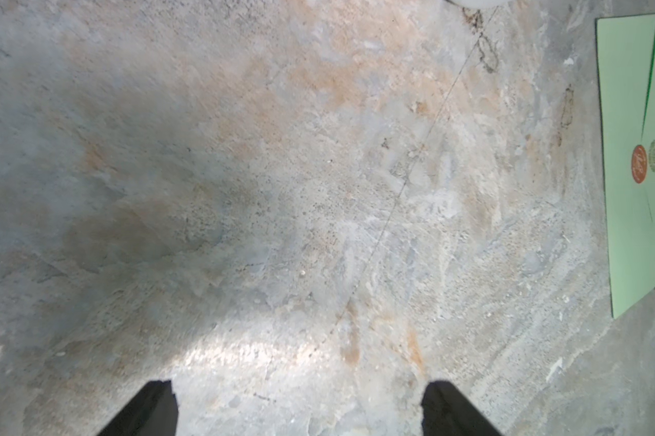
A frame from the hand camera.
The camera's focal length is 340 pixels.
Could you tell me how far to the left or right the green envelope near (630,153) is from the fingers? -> 10.5 in to the right
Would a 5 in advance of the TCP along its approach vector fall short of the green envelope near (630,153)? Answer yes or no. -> Yes
